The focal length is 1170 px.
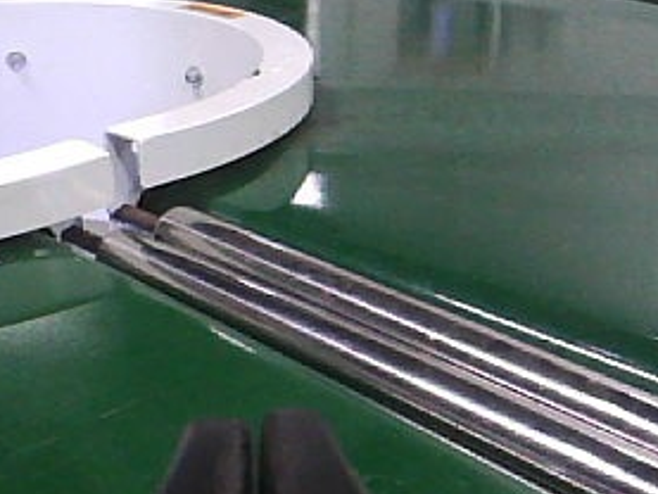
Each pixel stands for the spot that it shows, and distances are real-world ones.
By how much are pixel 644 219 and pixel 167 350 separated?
0.985 feet

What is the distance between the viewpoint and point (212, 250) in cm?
64.6

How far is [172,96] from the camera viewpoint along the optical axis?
108.8 centimetres

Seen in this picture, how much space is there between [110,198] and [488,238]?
0.22 meters

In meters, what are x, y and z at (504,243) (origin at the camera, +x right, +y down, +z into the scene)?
(0.096, -0.002, 0.652)

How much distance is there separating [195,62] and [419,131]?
296mm

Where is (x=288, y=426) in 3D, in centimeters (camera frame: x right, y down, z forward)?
(-0.4, 1.8, 12.0)

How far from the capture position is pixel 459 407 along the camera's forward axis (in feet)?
1.61

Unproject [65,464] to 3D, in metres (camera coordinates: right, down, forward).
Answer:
(-0.101, 0.083, 0.447)

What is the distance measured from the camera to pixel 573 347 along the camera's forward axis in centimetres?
54.1

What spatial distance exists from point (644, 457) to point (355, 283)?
19.0 cm

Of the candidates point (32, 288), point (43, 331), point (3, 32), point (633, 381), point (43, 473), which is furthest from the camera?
point (3, 32)

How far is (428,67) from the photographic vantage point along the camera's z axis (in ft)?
3.36

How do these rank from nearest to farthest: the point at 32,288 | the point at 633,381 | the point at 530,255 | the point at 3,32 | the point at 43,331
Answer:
1. the point at 633,381
2. the point at 43,331
3. the point at 32,288
4. the point at 530,255
5. the point at 3,32

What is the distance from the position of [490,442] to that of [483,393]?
39 mm

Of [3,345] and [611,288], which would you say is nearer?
[3,345]

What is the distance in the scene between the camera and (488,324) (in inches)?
22.14

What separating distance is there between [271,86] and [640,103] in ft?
0.94

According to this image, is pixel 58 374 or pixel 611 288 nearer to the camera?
pixel 58 374

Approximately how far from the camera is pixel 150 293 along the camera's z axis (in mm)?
593

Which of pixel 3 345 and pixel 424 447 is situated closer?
pixel 424 447

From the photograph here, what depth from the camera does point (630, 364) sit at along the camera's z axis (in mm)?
527

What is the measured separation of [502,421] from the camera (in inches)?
18.90
